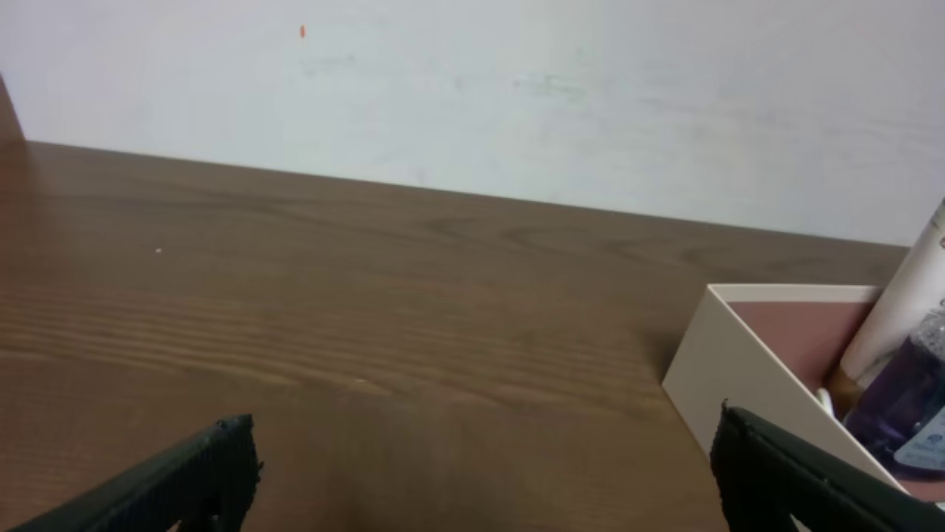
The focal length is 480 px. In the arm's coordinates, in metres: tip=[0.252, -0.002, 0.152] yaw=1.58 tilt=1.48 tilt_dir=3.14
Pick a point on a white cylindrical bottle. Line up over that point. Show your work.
White cylindrical bottle: pixel (910, 302)
Going straight down, the gripper lands: below the picture
Error right in the picture ≈ 0.291 m
Error up in the picture ≈ 0.187 m
Picture right, in the arm's axes = (cos(yaw), sin(yaw)) = (cos(1.58), sin(1.58)) = (-0.009, 1.000)
Picture up, in the arm's axes = (-sin(yaw), cos(yaw)) = (-1.000, -0.009)
Move = error right × picture right + error up × picture up = 0.291 × (-0.009, 1.000) + 0.187 × (-1.000, -0.009) = (-0.190, 0.289) m
New position = tip + move = (0.252, -0.002) + (-0.190, 0.289) = (0.062, 0.287) m
Distance to move = √((-0.190)² + 0.289²) = 0.346 m
Lined up to begin with (within 0.02 m)? 0.346 ≥ 0.02, so no
